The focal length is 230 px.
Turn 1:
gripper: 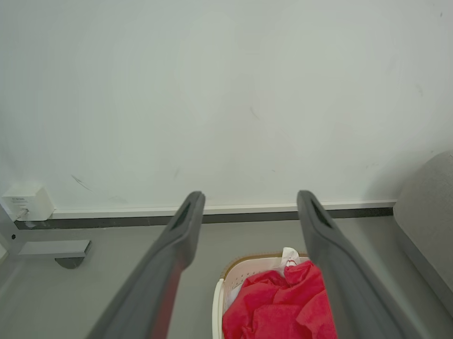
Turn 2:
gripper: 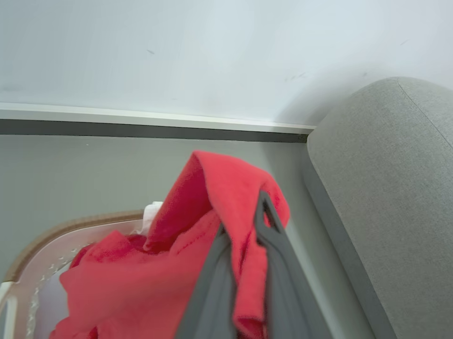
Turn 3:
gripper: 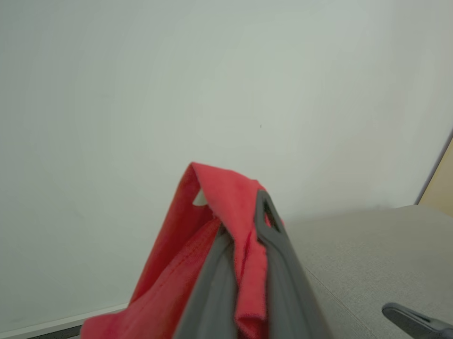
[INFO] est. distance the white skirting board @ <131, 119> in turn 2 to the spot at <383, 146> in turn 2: 466 millimeters
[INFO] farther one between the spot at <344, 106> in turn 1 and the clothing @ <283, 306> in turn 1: the spot at <344, 106> in turn 1
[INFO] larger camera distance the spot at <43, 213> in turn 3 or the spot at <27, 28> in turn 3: the spot at <43, 213> in turn 3
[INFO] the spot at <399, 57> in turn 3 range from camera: 746 millimeters
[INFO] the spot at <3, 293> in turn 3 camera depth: 468 millimeters
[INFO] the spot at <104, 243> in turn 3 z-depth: 535 millimeters
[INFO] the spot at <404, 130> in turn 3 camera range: 929 millimeters
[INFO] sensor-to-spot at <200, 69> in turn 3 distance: 498 millimeters
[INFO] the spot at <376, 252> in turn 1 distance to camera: 643 millimeters
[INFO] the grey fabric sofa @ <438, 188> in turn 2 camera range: 308 millimeters
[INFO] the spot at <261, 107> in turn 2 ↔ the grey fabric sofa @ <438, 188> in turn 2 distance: 381 millimeters
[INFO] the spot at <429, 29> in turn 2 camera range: 478 millimeters
